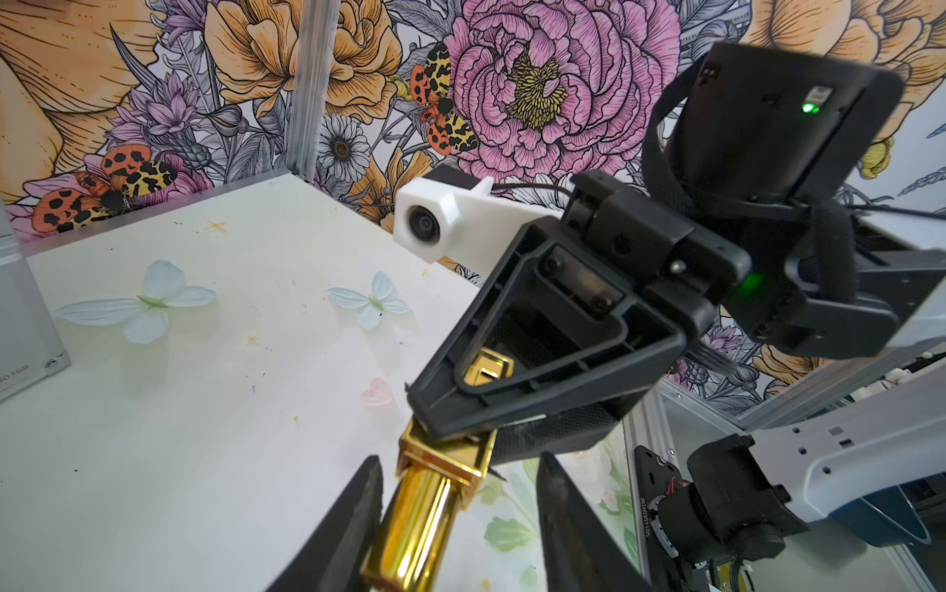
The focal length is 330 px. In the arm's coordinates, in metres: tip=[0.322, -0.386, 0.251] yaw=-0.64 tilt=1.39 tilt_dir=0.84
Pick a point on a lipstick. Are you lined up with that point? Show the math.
Lipstick: at (418, 518)
Where the gripper would land if it went straight down: (463, 474)
Error right in the image: about -0.014 m
Error up in the image: about -0.014 m
Image right, in the arm's axes = (cos(yaw), sin(yaw)) = (cos(-0.64), sin(-0.64)) = (0.802, -0.597)
Image up, in the arm's axes = (-sin(yaw), cos(yaw)) = (0.597, 0.802)
Move = error right * image right + error up * image up = -0.014 * (0.802, -0.597) + (-0.014) * (0.597, 0.802) = (-0.020, -0.003) m
New position = tip + move = (0.322, -0.386) + (-0.020, -0.003) = (0.302, -0.389) m
Length of the move = sqrt((-0.020)^2 + (-0.003)^2) = 0.02022 m
Lined up (within 0.02 m)? 0.02022 >= 0.02, so no
